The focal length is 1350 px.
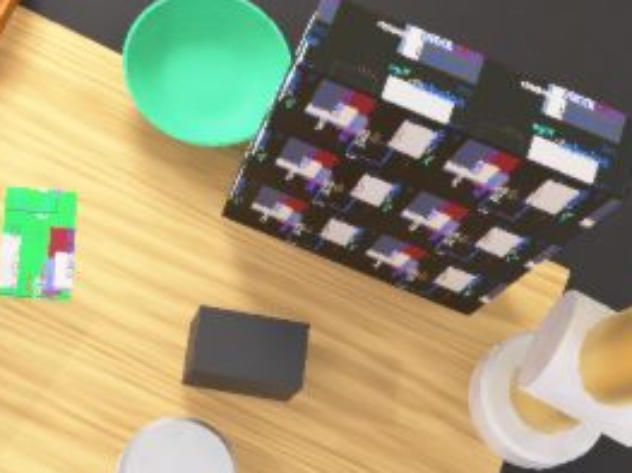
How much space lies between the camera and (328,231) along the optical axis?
998 millimetres

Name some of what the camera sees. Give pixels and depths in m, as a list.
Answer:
- card (37, 243): 1.001 m

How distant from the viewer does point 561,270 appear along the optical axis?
1.093m

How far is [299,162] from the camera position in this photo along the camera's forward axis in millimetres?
903

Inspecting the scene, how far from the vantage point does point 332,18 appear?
792 mm

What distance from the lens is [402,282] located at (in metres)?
1.041

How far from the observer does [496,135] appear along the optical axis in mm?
793

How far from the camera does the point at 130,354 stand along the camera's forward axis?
99.3 centimetres
